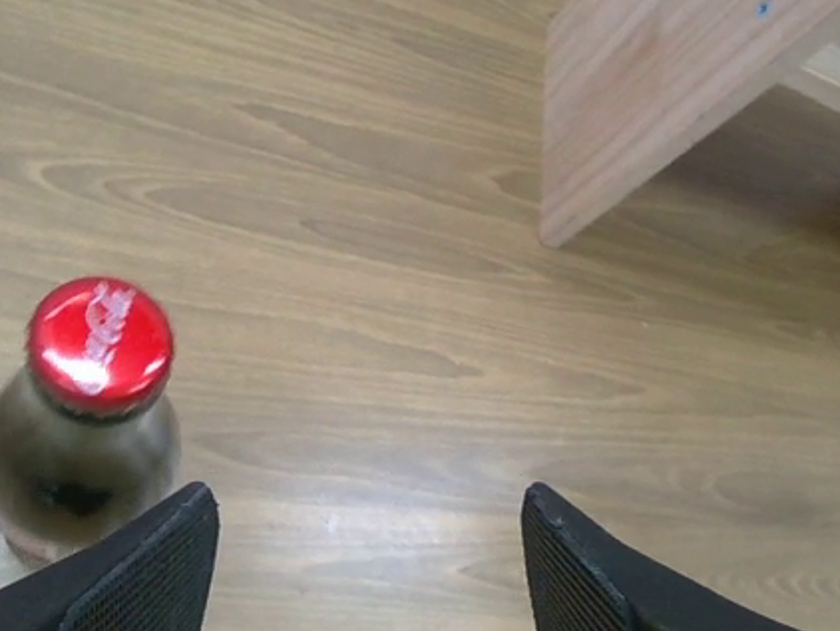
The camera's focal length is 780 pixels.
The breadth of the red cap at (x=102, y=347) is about 26 mm.
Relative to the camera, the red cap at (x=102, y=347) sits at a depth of 147 mm.
